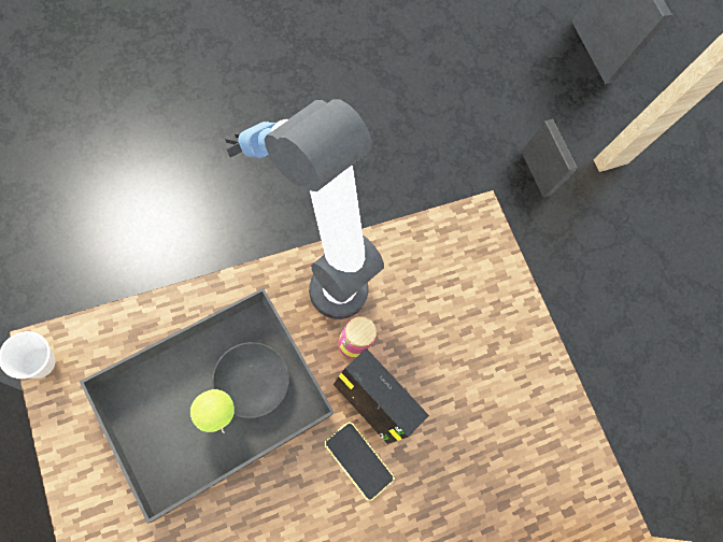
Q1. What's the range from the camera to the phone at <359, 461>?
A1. Its depth is about 1.32 meters.

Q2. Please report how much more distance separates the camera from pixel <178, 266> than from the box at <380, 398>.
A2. Pixel <178, 266> sits 1.19 meters further back.

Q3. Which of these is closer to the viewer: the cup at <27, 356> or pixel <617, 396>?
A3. The cup at <27, 356>, it seems.

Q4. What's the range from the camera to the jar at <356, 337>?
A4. The camera is 1.28 meters from the jar at <356, 337>.

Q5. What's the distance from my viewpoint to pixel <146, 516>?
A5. Estimated at 1.17 meters.

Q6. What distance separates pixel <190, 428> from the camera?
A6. It's about 1.30 meters away.

